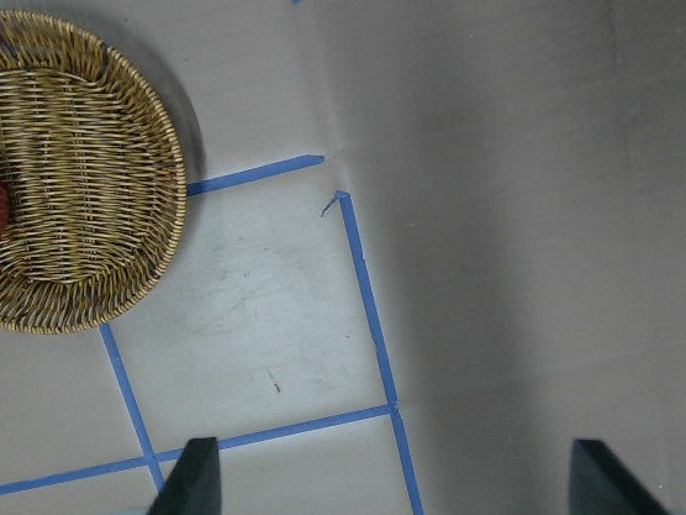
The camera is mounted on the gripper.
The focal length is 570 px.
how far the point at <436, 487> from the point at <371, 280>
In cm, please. 21.2
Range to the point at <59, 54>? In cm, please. 44.0
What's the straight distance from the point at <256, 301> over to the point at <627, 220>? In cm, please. 32.6
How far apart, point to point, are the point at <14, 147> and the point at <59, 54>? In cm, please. 8.7
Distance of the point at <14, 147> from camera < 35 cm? nope
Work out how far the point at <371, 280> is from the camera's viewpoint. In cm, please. 49.7
